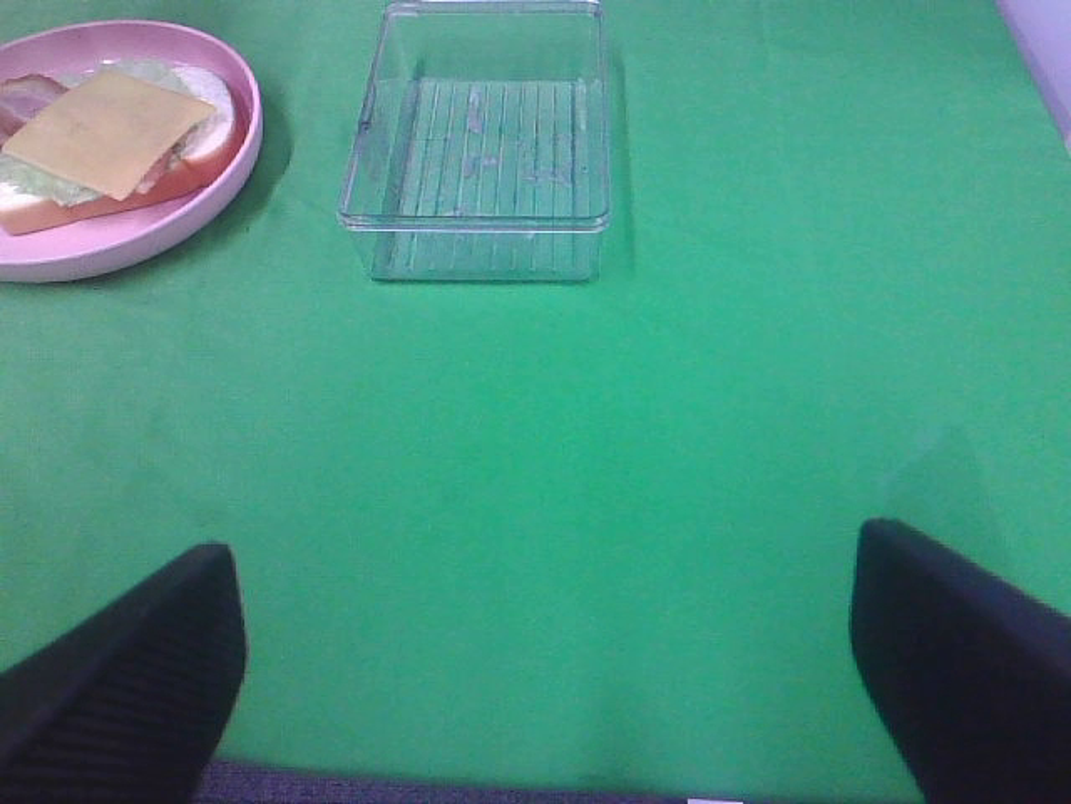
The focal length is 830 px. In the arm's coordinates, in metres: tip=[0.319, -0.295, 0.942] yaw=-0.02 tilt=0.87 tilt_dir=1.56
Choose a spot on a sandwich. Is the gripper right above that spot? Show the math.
Sandwich: at (39, 200)
Going straight down, the gripper lands at: (532, 740)
Gap right in the image: about -0.259 m
Gap up in the image: about 0.268 m
Image right, in the arm's axes = (cos(yaw), sin(yaw)) = (cos(-0.02), sin(-0.02)) = (1.000, -0.020)
Image up, in the arm's axes = (-sin(yaw), cos(yaw)) = (0.020, 1.000)
Move = gap right * image right + gap up * image up = -0.259 * (1.000, -0.020) + 0.268 * (0.020, 1.000) = (-0.254, 0.273) m
Target = tip + move = (0.319, -0.295) + (-0.254, 0.273) = (0.065, -0.022) m
Distance to move = sqrt((-0.254)^2 + 0.273^2) = 0.373 m
Lined up (within 0.02 m)? 0.373 >= 0.02, so no
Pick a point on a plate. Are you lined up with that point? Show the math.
Plate: at (94, 247)
Going straight down, the gripper lands at: (532, 740)
Gap right in the image: about -0.218 m
Gap up in the image: about 0.231 m
Image right, in the arm's axes = (cos(yaw), sin(yaw)) = (cos(-0.02), sin(-0.02)) = (1.000, -0.020)
Image up, in the arm's axes = (-sin(yaw), cos(yaw)) = (0.020, 1.000)
Move = gap right * image right + gap up * image up = -0.218 * (1.000, -0.020) + 0.231 * (0.020, 1.000) = (-0.213, 0.235) m
Target = tip + move = (0.319, -0.295) + (-0.213, 0.235) = (0.106, -0.060) m
Distance to move = sqrt((-0.213)^2 + 0.235^2) = 0.317 m
Lined up (within 0.02 m)? 0.317 >= 0.02, so no
